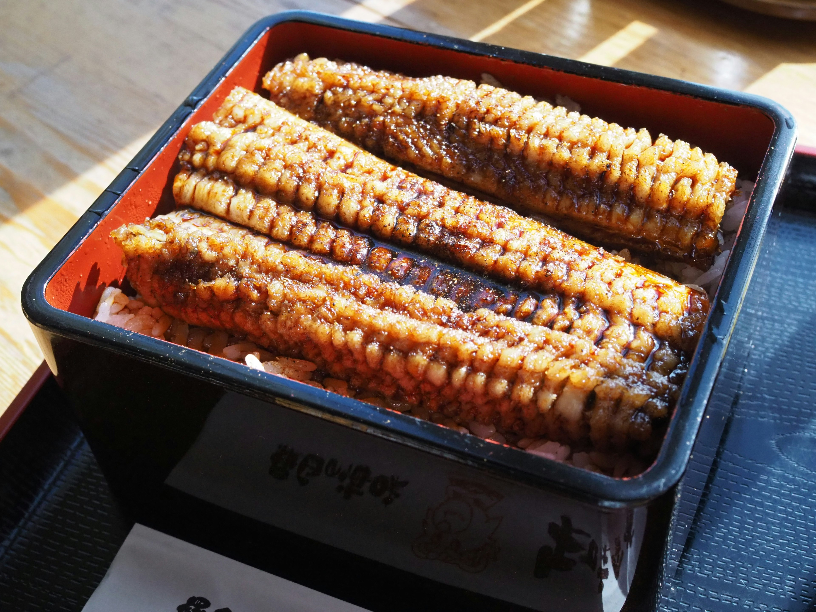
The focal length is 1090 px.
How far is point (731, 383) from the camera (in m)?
0.32
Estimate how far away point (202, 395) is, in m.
0.27
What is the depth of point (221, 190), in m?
0.31
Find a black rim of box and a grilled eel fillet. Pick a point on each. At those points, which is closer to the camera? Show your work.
Black rim of box: pixel (399, 422), depth ≈ 24.8 cm
Grilled eel fillet: pixel (394, 335), depth ≈ 27.5 cm
Depths: 24.8 < 27.5
Closer to the camera: black rim of box
